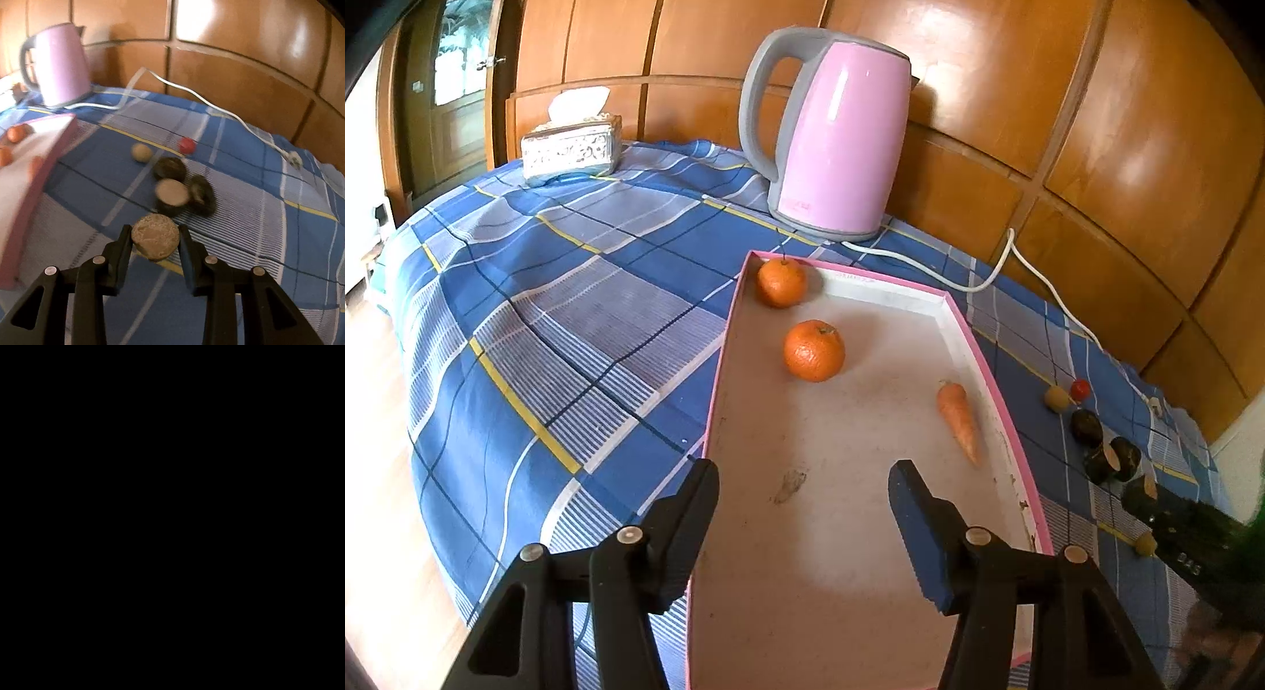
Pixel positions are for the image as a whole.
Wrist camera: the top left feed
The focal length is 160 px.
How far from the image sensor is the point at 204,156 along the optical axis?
258 mm

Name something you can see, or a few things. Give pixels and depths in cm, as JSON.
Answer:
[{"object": "red ball", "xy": [187, 145], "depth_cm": 24.7}, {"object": "tan ball", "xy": [141, 152], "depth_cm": 21.9}]

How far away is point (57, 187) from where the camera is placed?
6.90 inches

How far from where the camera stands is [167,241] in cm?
10.4

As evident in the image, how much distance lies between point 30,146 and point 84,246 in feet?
0.777

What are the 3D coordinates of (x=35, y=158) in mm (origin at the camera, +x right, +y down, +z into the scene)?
(-196, -25, 174)

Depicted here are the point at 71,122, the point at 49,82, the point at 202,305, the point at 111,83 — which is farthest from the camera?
the point at 111,83

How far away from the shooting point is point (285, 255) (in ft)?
0.509

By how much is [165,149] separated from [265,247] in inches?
8.03

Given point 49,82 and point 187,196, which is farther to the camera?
point 49,82

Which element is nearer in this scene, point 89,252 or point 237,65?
point 89,252

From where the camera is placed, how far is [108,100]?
1.189 ft

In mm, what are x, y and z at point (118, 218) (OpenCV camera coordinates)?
(-59, 50, 165)

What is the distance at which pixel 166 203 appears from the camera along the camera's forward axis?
0.160 m

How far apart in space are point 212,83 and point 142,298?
44.8cm

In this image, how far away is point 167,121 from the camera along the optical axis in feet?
1.038

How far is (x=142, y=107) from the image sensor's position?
0.347 m

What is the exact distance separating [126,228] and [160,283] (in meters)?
0.071
